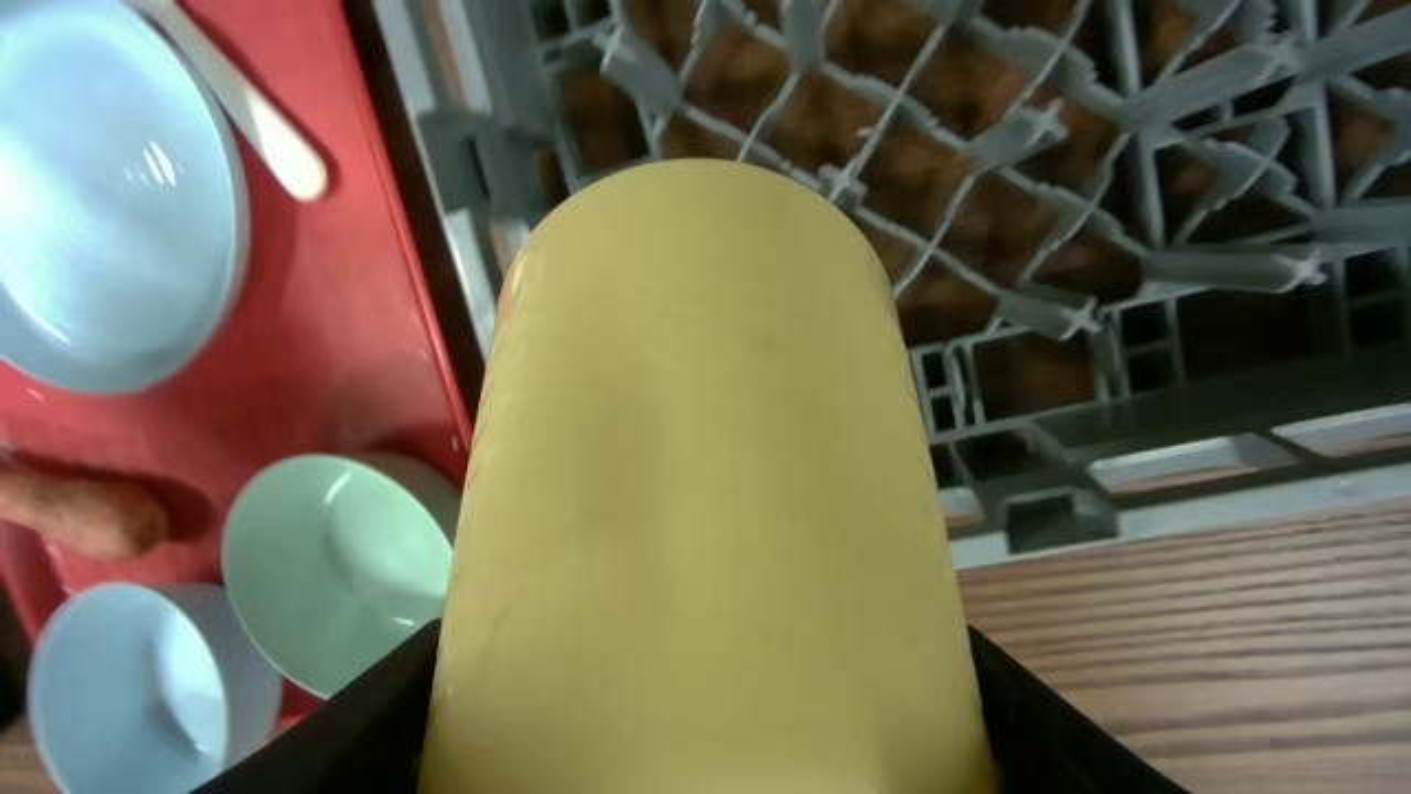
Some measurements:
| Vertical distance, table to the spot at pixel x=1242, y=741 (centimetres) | 0 |
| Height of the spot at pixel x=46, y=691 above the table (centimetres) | 4 |
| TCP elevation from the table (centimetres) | 21 |
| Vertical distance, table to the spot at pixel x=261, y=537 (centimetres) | 3 |
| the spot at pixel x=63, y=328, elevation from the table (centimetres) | 0 |
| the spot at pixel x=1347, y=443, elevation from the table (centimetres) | 8 |
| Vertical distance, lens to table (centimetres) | 29 |
